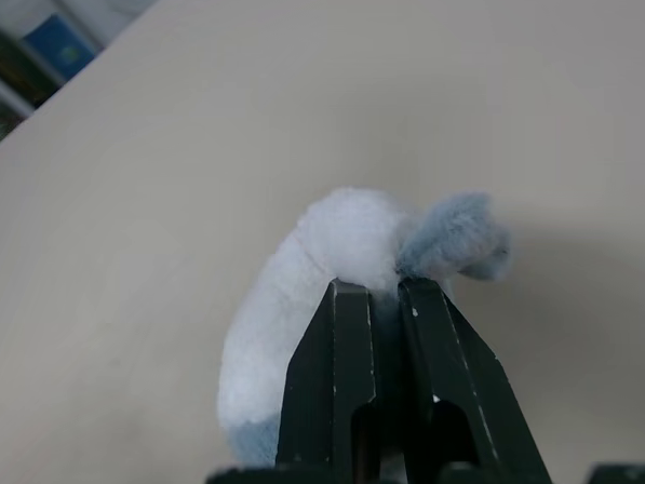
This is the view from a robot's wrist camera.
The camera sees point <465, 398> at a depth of 6.1 cm.
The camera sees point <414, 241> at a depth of 8.8 cm.
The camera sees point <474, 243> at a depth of 8.2 cm.
